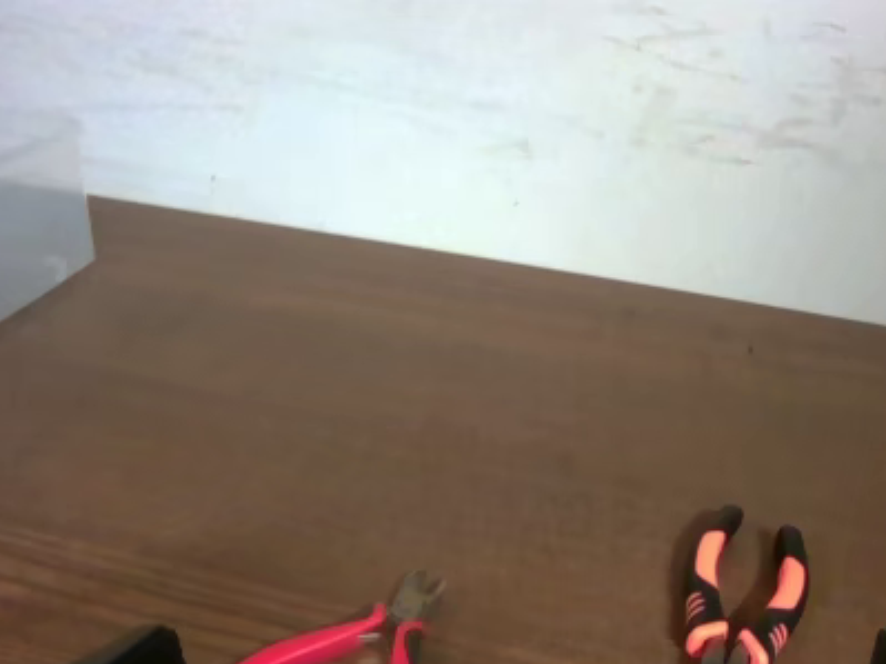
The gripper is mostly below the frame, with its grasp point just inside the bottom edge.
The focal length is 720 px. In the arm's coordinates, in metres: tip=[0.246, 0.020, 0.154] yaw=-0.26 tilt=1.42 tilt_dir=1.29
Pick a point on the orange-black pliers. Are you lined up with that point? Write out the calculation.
Orange-black pliers: at (711, 589)
Spot straight below the gripper: below the picture
Gap right in the picture ≈ 0.102 m
Gap up in the picture ≈ 0.158 m
Picture right, in the arm's axes = (cos(yaw), sin(yaw)) = (cos(-0.26), sin(-0.26)) = (0.966, -0.257)
Picture up, in the arm's axes = (-sin(yaw), cos(yaw)) = (0.257, 0.966)
Move = gap right × picture right + gap up × picture up = 0.102 × (0.966, -0.257) + 0.158 × (0.257, 0.966) = (0.139, 0.126) m
New position = tip + move = (0.246, 0.020) + (0.139, 0.126) = (0.385, 0.146) m
Distance to move = √(0.139² + 0.126²) = 0.188 m
Lined up (within 0.02 m)? 0.188 ≥ 0.02, so no
